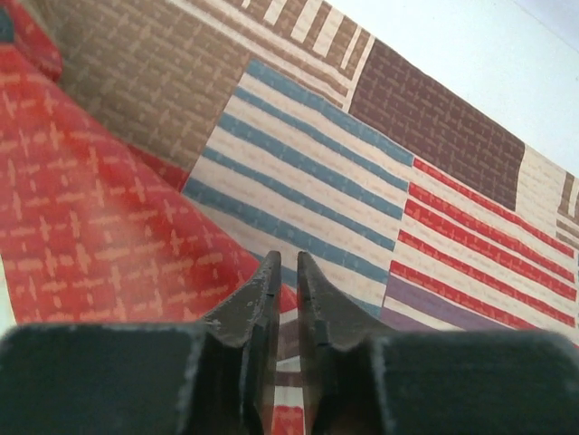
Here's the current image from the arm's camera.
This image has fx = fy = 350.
Q: How far from the camera would you say the spot at (540, 178) is (centimetres)? Digits only.
A: 35.5
Q: Judging by depth only, is the spot at (498, 127) nearer to the viewer than the spot at (545, 91)? (Y/N)
A: Y.
Q: Between the spot at (498, 127) and the spot at (255, 110), what's the distance (centimetres)? Digits only.
A: 25.5
Q: Estimate depth: the spot at (147, 39). Use centimetres. Digits only.
A: 22.7
Q: Find the distance between the spot at (63, 193) and the camera. Use centimetres. Digits only.
A: 14.0
